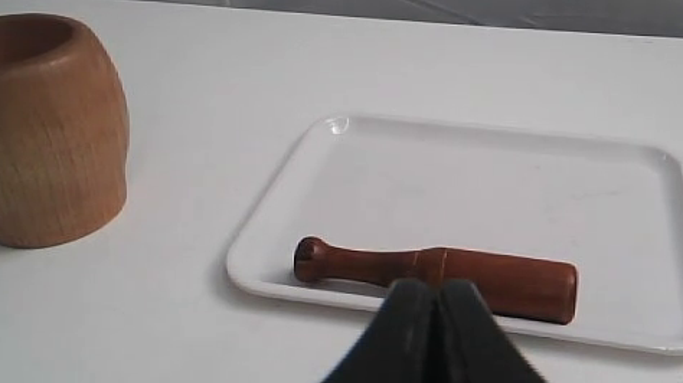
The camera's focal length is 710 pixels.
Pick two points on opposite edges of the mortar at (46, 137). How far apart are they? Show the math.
Actual size ≈ 13.2 cm
Opposite edges: (46, 15), (46, 246)
Apparent size = 246 − 15 = 231 px
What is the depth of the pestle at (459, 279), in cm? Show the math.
Actual size ≈ 14.9 cm
Opposite edges: (294, 258), (576, 295)
Apparent size = √((576 − 294)² + (295 − 258)²) = 284 px
Depth = focal length × actual size ÷ apparent size = 710 × 14.9 ÷ 284 = 37.2 cm
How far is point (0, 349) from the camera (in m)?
0.35
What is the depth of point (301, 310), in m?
0.38
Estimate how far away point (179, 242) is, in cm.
42.0
